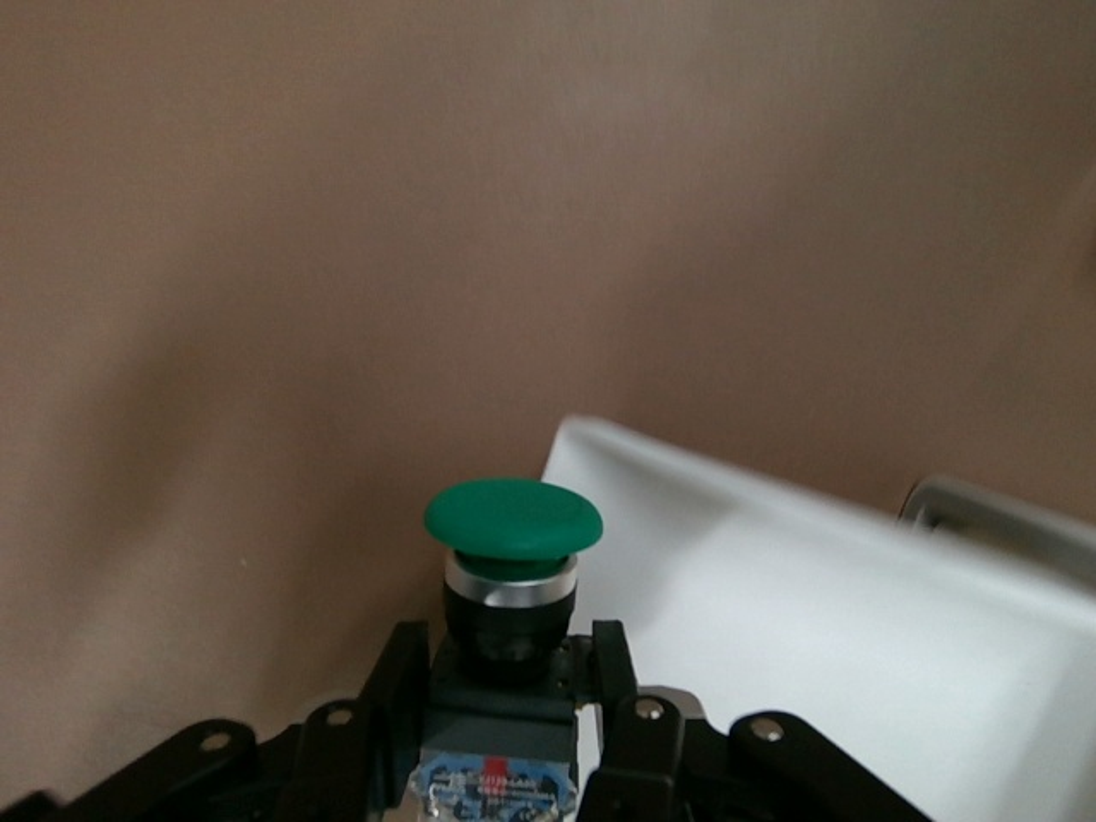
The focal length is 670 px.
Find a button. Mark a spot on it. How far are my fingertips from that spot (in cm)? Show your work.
Where the fingertips would meet: at (508, 655), depth: about 16.4 cm
Button: at (514, 523), depth: about 14.0 cm
Ahead = object depth - fingertip depth = 14.0 - 16.4 = -2.4 cm
Right of the fingertips: about 0.3 cm
Down from the fingertips: about -3.7 cm
Distance = sqrt(ahead^2 + right^2 + down^2) = sqrt((-2.4)^2 + 0.3^2 + (-3.7)^2) = 4.4 cm
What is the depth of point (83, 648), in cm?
30.1
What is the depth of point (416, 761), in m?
0.141
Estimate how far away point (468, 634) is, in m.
0.142
